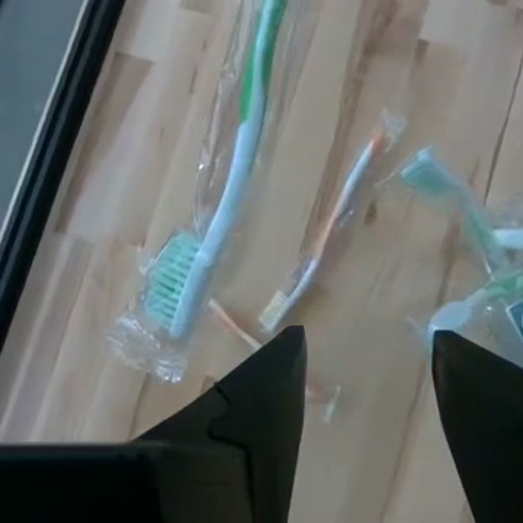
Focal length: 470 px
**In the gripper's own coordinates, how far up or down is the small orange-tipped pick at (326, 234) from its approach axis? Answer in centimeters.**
4.9 cm down.

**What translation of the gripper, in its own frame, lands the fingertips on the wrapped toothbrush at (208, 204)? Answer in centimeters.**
11.1 cm to the left / 3.1 cm down / 29.5 cm forward.

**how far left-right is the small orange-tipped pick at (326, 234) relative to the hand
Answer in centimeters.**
1.1 cm to the left.

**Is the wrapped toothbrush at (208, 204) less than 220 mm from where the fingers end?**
Nope.

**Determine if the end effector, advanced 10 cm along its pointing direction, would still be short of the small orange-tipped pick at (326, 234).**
Yep.

